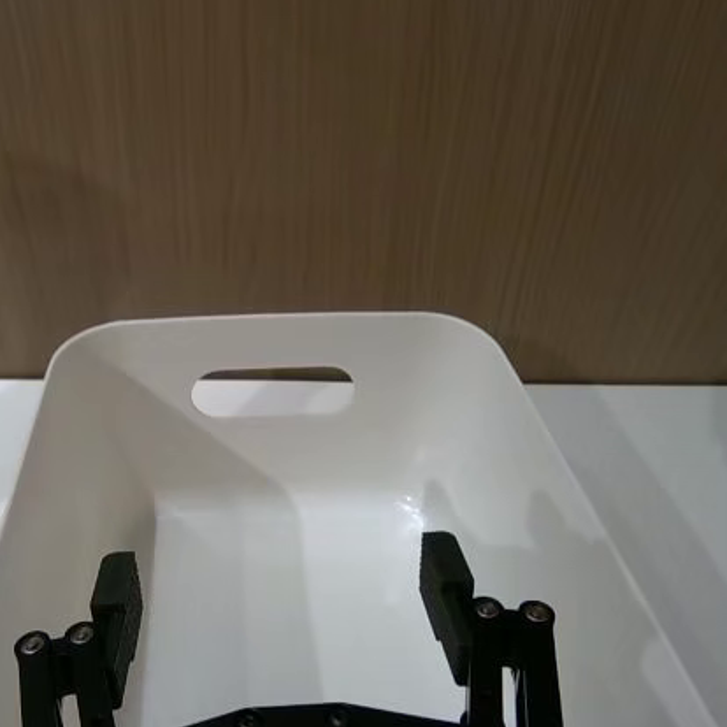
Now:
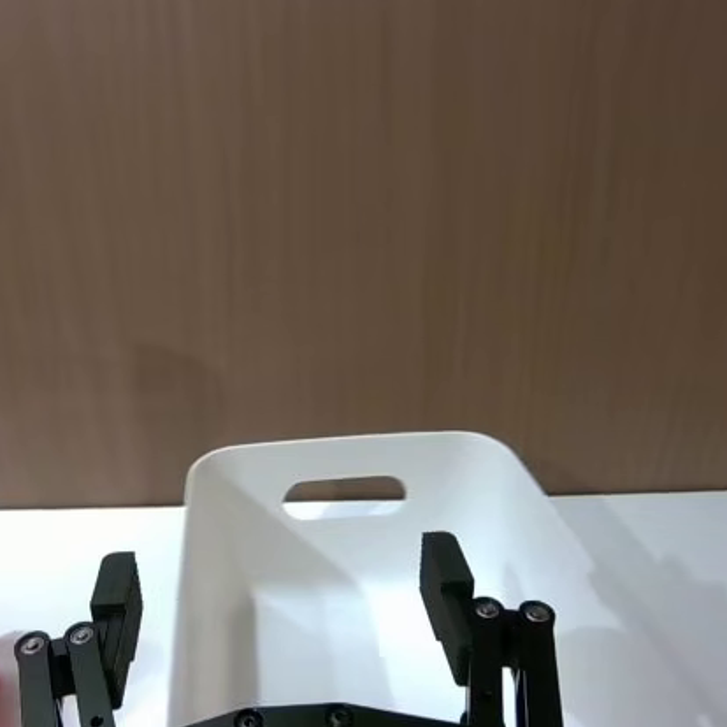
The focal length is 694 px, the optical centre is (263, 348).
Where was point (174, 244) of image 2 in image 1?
[50, 20]
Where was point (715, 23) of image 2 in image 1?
out of view
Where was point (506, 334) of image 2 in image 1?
[509, 179]
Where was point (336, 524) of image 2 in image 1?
[262, 423]
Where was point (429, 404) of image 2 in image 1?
[398, 267]
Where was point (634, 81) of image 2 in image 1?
out of view
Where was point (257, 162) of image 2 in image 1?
out of view
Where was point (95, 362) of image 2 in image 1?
out of view
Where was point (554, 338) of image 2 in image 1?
[571, 187]
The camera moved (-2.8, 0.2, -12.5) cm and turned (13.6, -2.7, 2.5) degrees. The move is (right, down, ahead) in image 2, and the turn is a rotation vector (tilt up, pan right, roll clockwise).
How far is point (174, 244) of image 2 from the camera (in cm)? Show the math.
Match in image 1: (50, 20)
Lens distortion: small
Corrected for the turn = (50, 20) rotated by (-13.6, 2.7, -2.5) degrees = (90, 215)
Parallax in x = 90 - 174 = -84 px
Pixels from centre = 90 - 263 = -173 px
Depth = (focal length * move right - pixels from centre * move ahead) / parallax = (694 * (-2.8) - (-173) * (-12.5)) / (-84) = (-1943.2 - 2162.5) / (-84) = -4105.7 / (-84) = 48.9 cm
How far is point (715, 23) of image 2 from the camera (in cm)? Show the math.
Match in image 1: out of view, so can't triangulate
Depth by eye ≈ 41.5 cm
